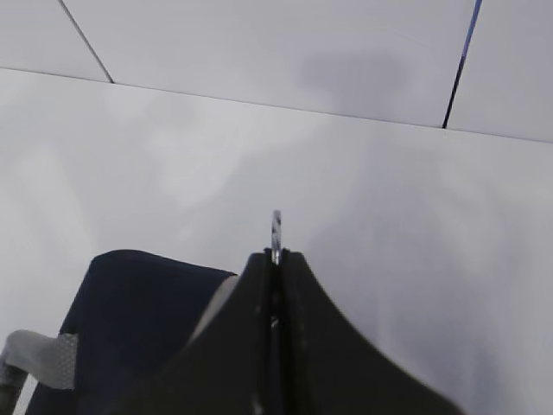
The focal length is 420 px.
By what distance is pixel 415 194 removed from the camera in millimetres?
404

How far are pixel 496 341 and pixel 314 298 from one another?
0.298 metres

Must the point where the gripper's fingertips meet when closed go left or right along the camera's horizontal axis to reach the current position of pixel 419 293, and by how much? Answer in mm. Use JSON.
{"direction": "right", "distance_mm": 119}

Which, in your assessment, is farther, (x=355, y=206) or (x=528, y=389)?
(x=355, y=206)

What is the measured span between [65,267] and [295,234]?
8.97 inches

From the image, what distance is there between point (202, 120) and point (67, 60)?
0.671 feet

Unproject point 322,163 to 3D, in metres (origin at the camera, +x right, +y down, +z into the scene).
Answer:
(0.046, -0.029, 0.440)

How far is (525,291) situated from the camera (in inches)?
13.51

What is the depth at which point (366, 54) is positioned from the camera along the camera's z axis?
0.385m

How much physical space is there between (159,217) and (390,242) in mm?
232

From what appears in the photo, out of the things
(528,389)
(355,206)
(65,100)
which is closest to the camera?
(528,389)

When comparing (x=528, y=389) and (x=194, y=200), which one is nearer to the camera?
(x=528, y=389)

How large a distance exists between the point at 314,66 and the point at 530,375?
31.5 centimetres

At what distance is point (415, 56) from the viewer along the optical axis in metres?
0.369

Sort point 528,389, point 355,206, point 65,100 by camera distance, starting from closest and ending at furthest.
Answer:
point 528,389 < point 355,206 < point 65,100

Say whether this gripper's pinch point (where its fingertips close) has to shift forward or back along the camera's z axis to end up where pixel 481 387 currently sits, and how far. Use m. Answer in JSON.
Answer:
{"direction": "forward", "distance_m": 0.190}

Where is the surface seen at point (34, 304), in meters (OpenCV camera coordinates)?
(-0.227, 0.106, 0.399)

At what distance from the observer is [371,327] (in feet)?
1.138

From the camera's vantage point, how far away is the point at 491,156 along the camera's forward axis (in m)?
0.412

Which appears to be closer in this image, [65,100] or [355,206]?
[355,206]

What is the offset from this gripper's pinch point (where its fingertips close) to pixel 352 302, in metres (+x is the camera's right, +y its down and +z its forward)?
(0.064, 0.068, 0.240)

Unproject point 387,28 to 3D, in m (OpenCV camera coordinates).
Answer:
(0.090, -0.135, 0.354)

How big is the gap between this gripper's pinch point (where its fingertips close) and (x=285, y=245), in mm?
279

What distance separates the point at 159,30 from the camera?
446 mm

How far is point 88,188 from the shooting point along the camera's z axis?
0.471 m

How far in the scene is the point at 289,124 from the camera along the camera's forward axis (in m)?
0.474

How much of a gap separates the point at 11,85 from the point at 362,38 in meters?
0.491
